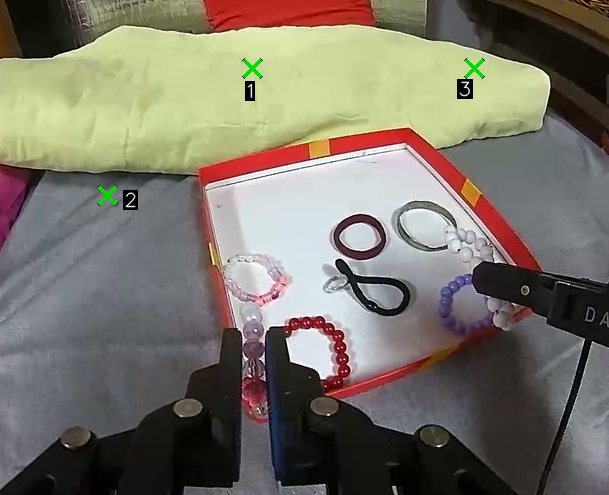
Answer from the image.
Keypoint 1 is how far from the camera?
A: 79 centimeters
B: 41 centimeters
B: 41 centimeters
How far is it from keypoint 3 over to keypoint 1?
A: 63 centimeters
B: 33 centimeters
B: 33 centimeters
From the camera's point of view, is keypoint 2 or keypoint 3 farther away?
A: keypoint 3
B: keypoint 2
A: keypoint 3
